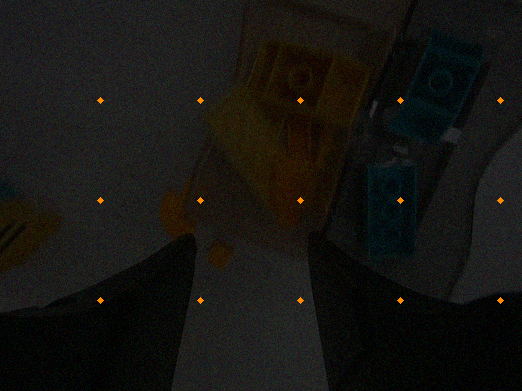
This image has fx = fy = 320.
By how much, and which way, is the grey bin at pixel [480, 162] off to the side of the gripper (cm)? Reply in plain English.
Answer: 16.0 centimeters right, approximately.
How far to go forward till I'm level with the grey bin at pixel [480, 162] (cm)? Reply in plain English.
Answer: Approx. 8.2 centimeters.
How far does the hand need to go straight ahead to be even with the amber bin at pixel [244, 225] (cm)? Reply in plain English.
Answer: The amber bin at pixel [244, 225] is 6.5 centimeters ahead.
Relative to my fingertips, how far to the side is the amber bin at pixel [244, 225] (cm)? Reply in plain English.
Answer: Approximately 0.8 centimeters left.
